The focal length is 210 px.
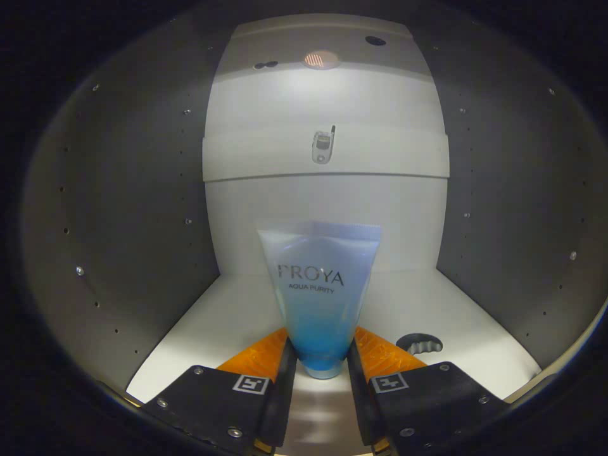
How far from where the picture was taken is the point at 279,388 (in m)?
0.07

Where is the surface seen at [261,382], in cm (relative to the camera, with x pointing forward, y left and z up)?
(6.2, 2.0, -7.3)

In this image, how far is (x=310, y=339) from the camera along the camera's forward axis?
0.09 meters

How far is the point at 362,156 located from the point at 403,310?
0.703 feet

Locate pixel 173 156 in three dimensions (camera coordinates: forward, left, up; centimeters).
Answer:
(19.0, 15.2, 9.5)

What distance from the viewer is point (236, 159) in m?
0.25

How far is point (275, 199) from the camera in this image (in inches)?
10.13

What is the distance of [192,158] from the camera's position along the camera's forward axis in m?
0.23

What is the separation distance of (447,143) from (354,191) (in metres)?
0.17

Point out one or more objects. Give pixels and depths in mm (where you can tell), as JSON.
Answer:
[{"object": "bottom shelf", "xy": [471, 329], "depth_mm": 130}, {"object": "tube", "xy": [319, 297]}, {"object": "cabinet", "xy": [123, 209]}]

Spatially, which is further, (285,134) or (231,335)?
(285,134)

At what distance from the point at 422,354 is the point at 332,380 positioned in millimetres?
80

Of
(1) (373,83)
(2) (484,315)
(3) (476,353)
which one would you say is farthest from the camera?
(1) (373,83)

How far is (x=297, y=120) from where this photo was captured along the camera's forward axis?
0.23 meters

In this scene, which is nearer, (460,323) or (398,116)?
(460,323)

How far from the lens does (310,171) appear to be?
24.5cm

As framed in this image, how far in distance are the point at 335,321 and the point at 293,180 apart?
0.20 m

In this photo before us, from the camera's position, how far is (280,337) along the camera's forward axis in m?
0.12
